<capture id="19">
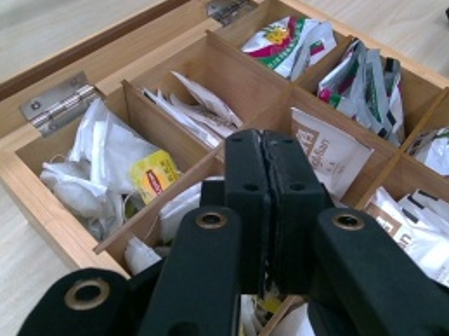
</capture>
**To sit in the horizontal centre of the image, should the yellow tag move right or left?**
right

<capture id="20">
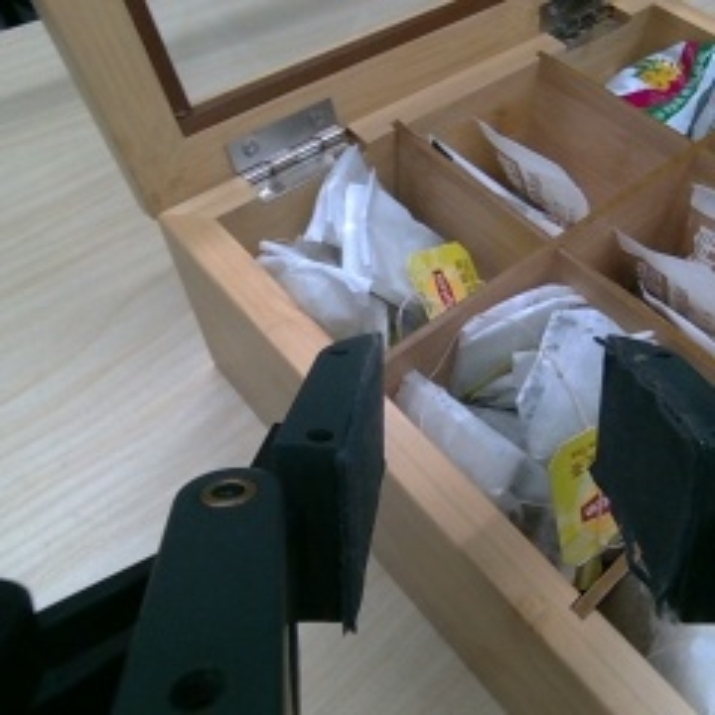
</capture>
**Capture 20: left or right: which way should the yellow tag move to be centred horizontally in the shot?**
left

